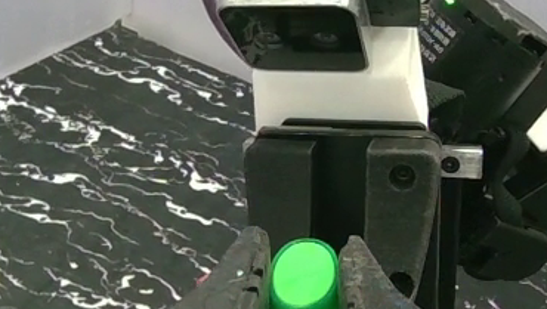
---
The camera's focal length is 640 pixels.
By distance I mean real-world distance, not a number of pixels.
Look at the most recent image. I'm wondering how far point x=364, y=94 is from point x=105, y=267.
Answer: 41.5 centimetres
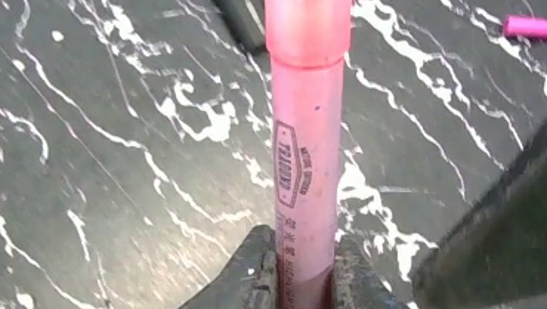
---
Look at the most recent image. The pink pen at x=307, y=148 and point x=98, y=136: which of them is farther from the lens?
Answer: point x=98, y=136
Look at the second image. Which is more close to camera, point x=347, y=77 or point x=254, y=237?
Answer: point x=254, y=237
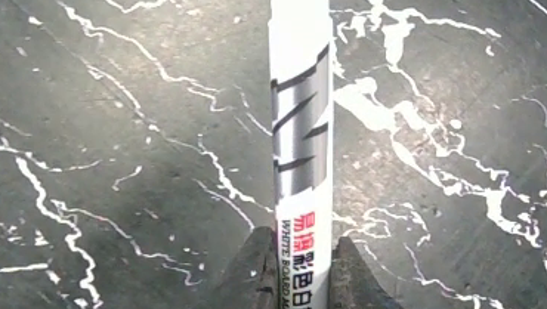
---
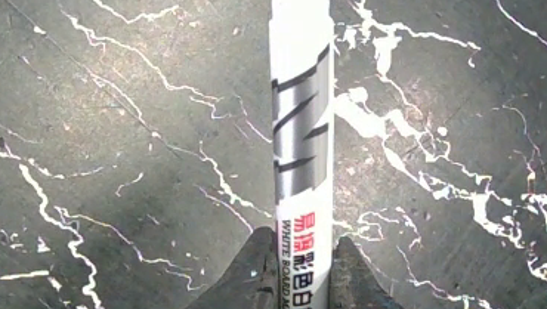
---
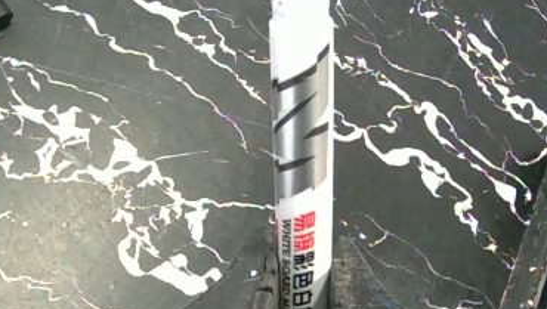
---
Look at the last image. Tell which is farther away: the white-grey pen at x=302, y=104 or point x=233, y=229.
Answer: point x=233, y=229
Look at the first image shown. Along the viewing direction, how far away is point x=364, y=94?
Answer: 21.2 centimetres
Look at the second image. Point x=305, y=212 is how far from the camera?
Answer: 11.0 centimetres
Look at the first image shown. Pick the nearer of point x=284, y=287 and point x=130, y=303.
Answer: point x=284, y=287
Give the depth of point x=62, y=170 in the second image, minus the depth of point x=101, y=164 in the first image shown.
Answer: -34.2 centimetres
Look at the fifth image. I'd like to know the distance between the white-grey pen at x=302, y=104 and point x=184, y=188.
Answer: 25.9 centimetres
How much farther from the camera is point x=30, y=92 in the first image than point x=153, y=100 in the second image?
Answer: 40.5 centimetres
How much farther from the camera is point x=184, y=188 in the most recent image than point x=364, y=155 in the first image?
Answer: 14.9 centimetres
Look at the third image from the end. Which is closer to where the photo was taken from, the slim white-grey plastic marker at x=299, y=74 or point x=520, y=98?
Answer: the slim white-grey plastic marker at x=299, y=74
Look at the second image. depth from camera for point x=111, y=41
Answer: 37.2 centimetres
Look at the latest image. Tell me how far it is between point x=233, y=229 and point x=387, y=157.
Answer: 11.8 centimetres
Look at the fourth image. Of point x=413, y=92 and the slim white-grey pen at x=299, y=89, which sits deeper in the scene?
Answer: point x=413, y=92
